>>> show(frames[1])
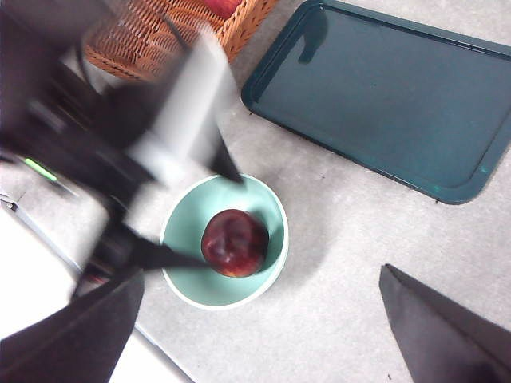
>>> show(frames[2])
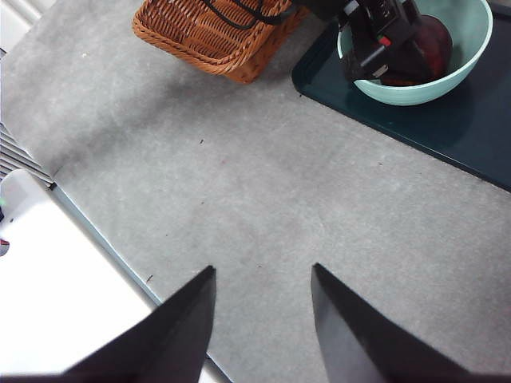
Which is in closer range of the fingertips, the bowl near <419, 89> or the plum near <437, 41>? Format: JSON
{"result": "bowl"}
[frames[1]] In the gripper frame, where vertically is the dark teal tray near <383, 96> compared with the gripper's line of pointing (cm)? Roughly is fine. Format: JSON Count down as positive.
{"down_cm": -3}
